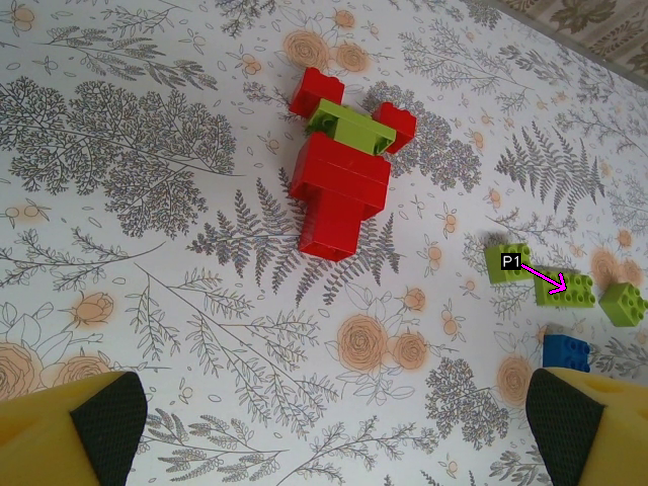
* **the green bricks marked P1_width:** 33 mm
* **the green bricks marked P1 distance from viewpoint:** 359 mm
